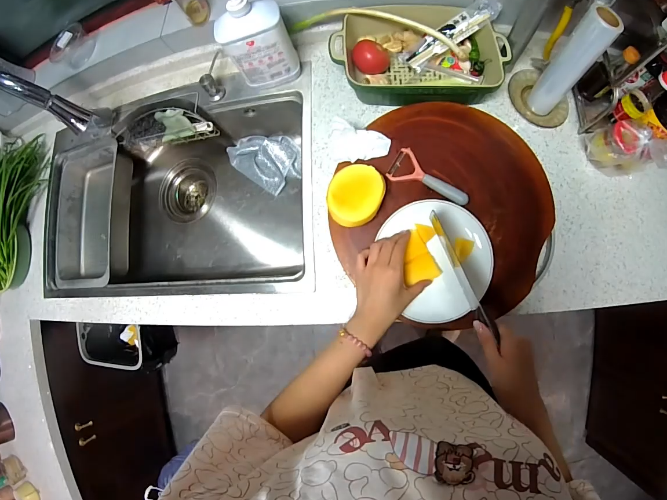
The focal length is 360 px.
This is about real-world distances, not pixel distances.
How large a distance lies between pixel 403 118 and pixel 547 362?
1229mm

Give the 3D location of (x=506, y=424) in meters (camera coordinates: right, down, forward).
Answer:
(0.161, 0.162, 0.276)

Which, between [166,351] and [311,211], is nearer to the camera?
[311,211]

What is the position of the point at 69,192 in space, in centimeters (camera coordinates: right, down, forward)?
(-73.2, -17.1, 78.0)

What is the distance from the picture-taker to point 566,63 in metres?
0.443

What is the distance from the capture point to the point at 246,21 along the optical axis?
18.82 inches

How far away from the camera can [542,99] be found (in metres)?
0.565

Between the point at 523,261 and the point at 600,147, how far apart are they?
30.1cm

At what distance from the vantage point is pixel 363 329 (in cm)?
48.8

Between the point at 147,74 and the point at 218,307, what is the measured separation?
58.4 cm

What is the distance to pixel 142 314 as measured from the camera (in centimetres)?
67.3

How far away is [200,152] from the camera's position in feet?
2.923

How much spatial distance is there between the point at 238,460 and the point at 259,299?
1.171ft

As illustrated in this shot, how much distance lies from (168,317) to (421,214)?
0.527 m

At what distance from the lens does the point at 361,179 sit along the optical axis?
532 millimetres

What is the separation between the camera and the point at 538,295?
23.04 inches

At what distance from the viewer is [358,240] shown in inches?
23.25

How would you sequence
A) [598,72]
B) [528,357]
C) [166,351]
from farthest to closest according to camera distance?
[166,351] > [598,72] > [528,357]

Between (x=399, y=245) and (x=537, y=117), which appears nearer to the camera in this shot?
(x=399, y=245)

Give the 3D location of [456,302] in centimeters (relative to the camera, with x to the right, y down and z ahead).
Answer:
(19.7, 8.2, 54.4)

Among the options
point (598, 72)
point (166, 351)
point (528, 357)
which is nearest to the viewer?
point (528, 357)

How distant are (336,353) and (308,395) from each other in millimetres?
70

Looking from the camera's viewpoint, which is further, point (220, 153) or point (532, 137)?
point (220, 153)
